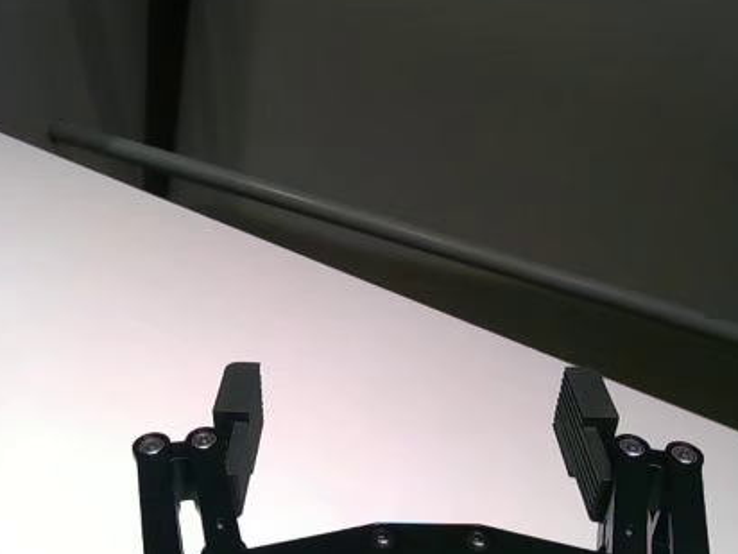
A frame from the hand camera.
Am I right that the surface at column 366, row 454 is closer to the camera than the white table at column 56, row 257, or not? True or false? true
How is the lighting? The white surface is brightly lit, while the background is dark.
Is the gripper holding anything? No, it's empty.
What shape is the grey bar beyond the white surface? Long, thin and straight
